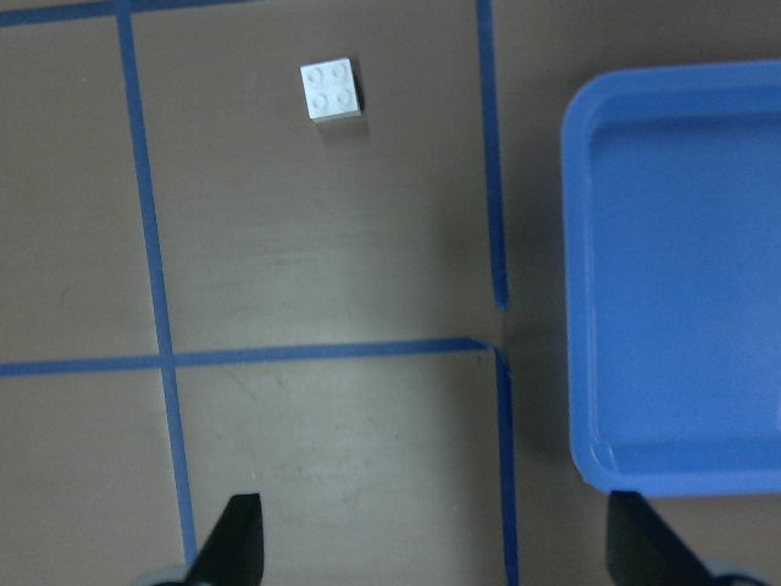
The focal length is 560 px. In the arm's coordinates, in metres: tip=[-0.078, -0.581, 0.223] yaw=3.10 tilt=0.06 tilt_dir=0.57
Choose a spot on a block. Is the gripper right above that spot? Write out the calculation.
Block: at (330, 82)
Where the gripper would land: (429, 331)
Offset right in the image ≈ -0.063 m
Offset up in the image ≈ 0.164 m
Image right, in the arm's axes = (cos(yaw), sin(yaw)) = (cos(3.10), sin(3.10)) = (-0.999, 0.042)
Image up, in the arm's axes = (-sin(yaw), cos(yaw)) = (-0.042, -0.999)
Move = offset right × image right + offset up × image up = -0.063 × (-0.999, 0.042) + 0.164 × (-0.042, -0.999) = (0.056, -0.166) m
Target = tip + move = (-0.078, -0.581) + (0.056, -0.166) = (-0.022, -0.747) m
Distance to move = √(0.056² + (-0.166)²) = 0.175 m
Lined up (within 0.02 m)? 0.175 ≥ 0.02, so no
